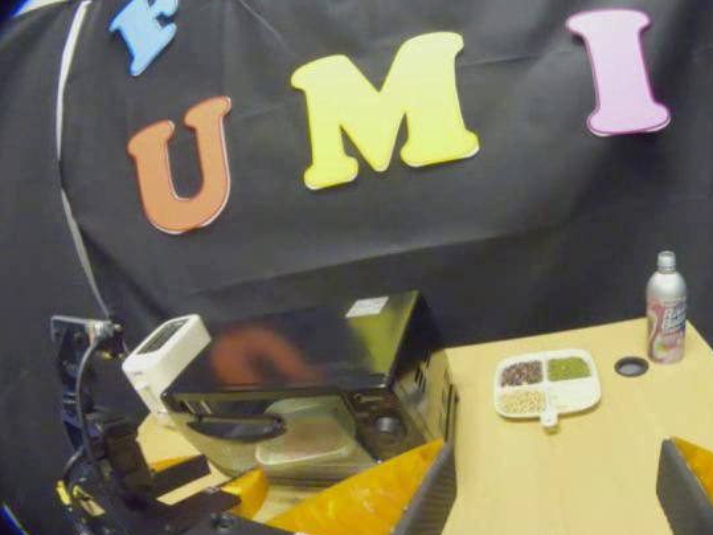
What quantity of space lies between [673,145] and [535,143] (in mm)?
263

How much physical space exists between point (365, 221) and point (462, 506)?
58.1cm

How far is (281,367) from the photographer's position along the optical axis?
1.557ft

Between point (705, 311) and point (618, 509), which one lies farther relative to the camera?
point (705, 311)

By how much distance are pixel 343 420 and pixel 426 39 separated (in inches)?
28.06

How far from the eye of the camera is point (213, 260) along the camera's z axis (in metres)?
0.917

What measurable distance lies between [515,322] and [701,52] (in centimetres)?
72.4

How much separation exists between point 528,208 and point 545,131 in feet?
0.534

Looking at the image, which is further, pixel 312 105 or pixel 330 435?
pixel 312 105

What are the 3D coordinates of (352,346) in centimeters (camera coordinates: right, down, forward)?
(-0.8, 9.8, 47.3)

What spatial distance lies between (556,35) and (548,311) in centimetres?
60.9

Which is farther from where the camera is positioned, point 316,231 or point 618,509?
point 316,231

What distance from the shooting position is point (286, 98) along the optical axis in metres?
0.804

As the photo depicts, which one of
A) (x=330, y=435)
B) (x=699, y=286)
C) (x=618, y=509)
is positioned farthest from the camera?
(x=699, y=286)

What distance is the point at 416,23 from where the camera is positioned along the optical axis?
26.81 inches

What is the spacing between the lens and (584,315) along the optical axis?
0.730 metres

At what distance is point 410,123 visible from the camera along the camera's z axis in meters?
0.738

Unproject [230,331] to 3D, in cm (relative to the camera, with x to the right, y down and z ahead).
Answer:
(-21.0, 10.6, 64.8)

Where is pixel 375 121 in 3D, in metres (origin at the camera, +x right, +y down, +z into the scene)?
(0.014, -0.306, 0.760)

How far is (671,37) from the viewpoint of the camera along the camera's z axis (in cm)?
50.3

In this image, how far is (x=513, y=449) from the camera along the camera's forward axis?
0.462 meters

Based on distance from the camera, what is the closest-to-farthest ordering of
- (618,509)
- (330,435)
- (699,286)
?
1. (618,509)
2. (330,435)
3. (699,286)

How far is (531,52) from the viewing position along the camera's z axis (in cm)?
62.2
